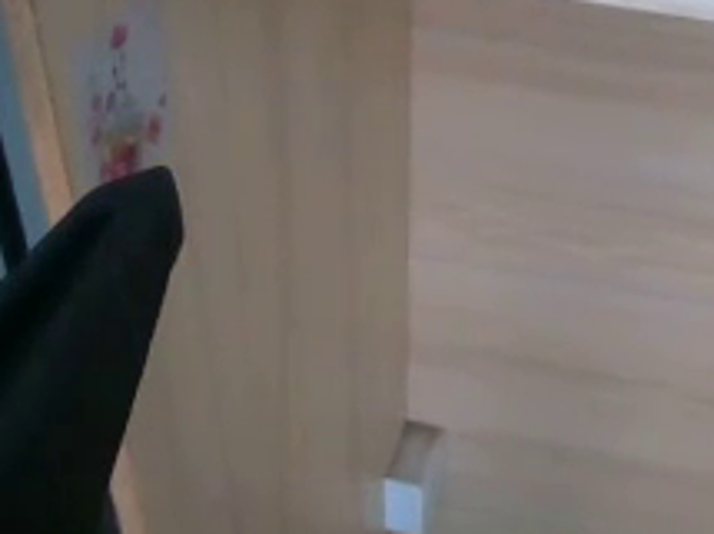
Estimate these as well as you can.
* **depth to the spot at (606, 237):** 83 cm
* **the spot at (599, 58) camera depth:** 74 cm
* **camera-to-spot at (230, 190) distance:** 52 cm
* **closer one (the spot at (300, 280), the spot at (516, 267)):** The spot at (300, 280)
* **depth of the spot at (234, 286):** 55 cm
